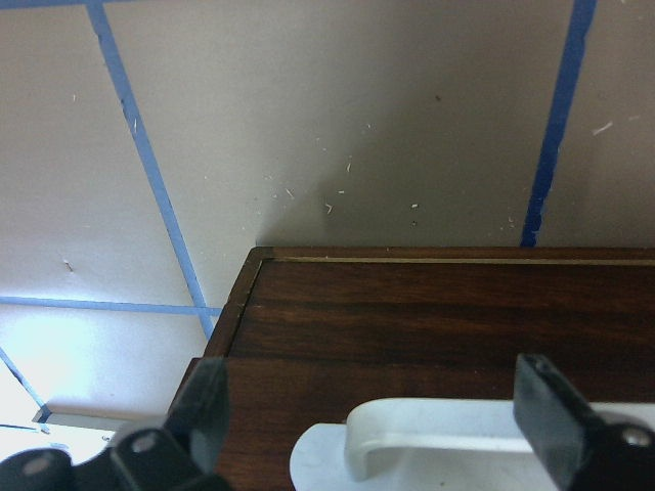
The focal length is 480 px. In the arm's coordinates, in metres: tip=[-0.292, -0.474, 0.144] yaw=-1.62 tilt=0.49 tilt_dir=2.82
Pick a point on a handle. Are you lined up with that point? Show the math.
Handle: pixel (374, 409)
Spot straight below the gripper: (395, 151)
Offset right in the image: about 0.002 m
Offset up in the image: about -0.028 m
Image right, in the arm's axes = (cos(yaw), sin(yaw)) = (cos(-1.62), sin(-1.62)) = (-0.049, -0.999)
Image up, in the arm's axes = (-sin(yaw), cos(yaw)) = (0.999, -0.049)
Move = offset right * image right + offset up * image up = 0.002 * (-0.049, -0.999) + (-0.028) * (0.999, -0.049) = (-0.028, -0.001) m
Target = tip + move = (-0.292, -0.474) + (-0.028, -0.001) = (-0.320, -0.475) m
Distance to move = sqrt((-0.028)^2 + (-0.001)^2) = 0.028 m
Lined up (within 0.02 m)? 0.028 >= 0.02, so no
